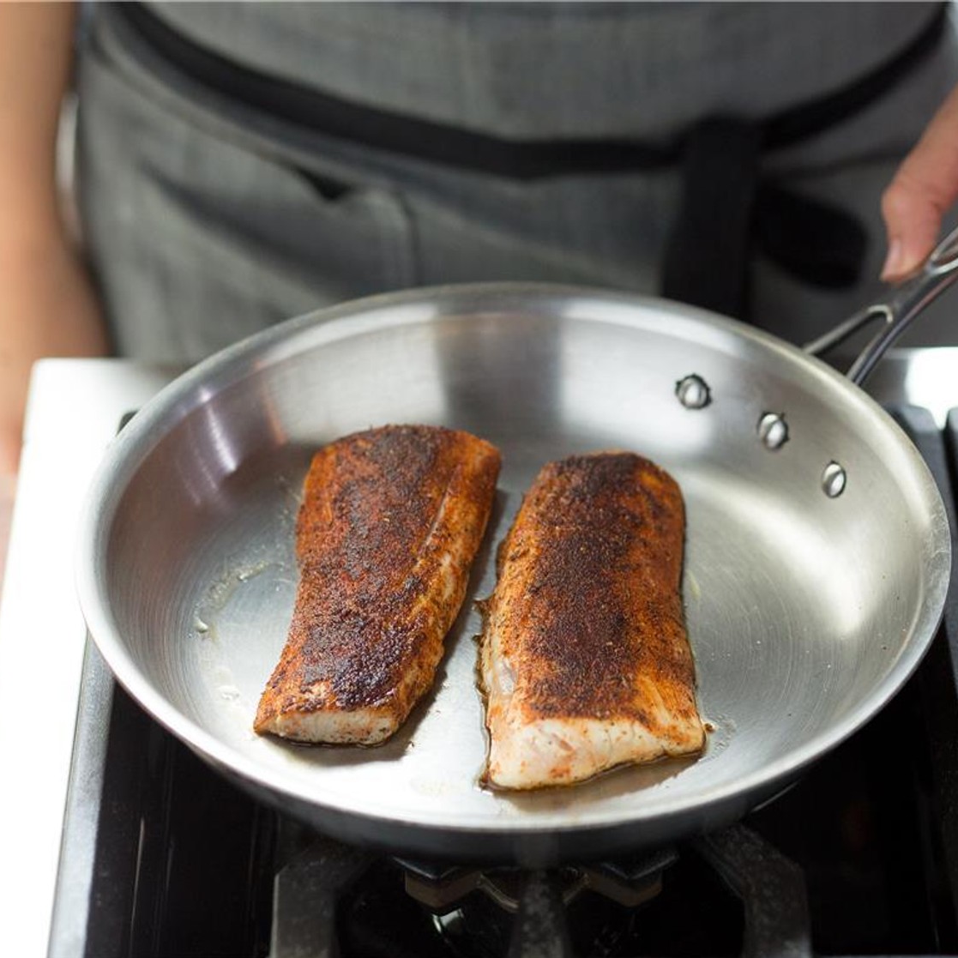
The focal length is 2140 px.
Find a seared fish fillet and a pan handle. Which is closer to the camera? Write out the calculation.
Seared fish fillet: pixel (589, 627), depth ~ 73.2 cm
Pan handle: pixel (911, 292), depth ~ 81.8 cm
Depths: 73.2 < 81.8
Closer to the camera: seared fish fillet
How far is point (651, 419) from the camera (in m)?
0.84
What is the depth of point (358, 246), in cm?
98.1
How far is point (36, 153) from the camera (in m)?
1.01
